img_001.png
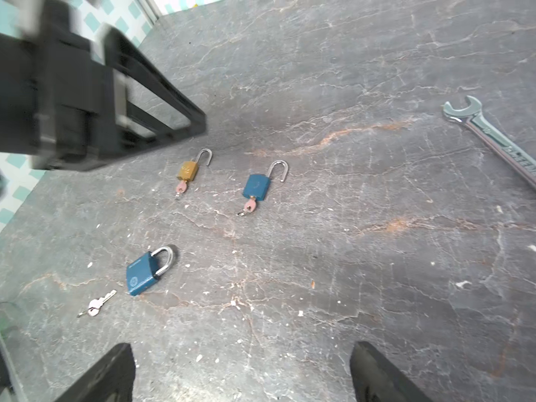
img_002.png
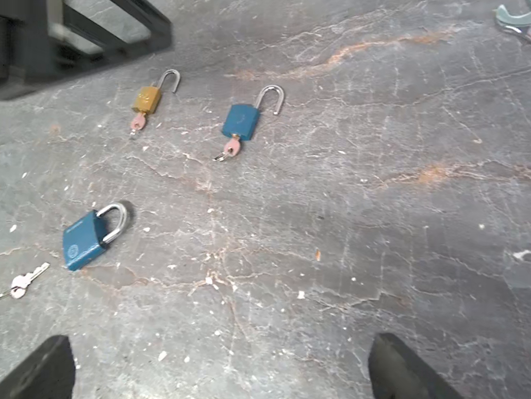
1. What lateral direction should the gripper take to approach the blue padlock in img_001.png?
left
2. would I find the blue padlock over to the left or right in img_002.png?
left
